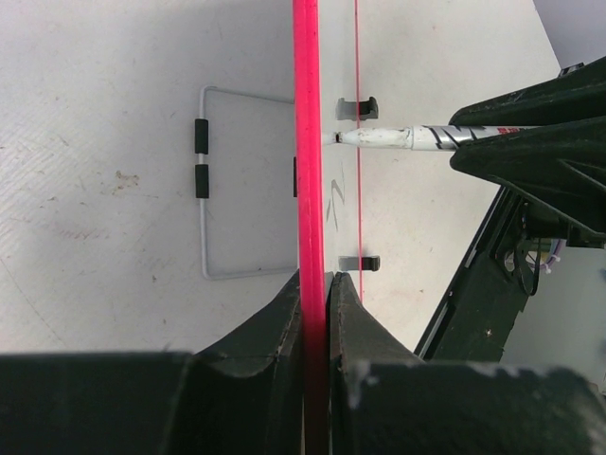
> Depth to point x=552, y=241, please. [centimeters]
roughly 63 cm
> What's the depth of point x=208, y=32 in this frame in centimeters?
roughly 33 cm
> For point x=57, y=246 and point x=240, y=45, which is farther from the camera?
point x=240, y=45
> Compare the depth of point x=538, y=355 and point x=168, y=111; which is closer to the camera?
point x=168, y=111
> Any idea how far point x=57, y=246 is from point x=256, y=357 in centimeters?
roughly 26 cm
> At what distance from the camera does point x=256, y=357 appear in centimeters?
roughly 7 cm
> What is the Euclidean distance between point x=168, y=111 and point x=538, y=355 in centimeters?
roughly 64 cm
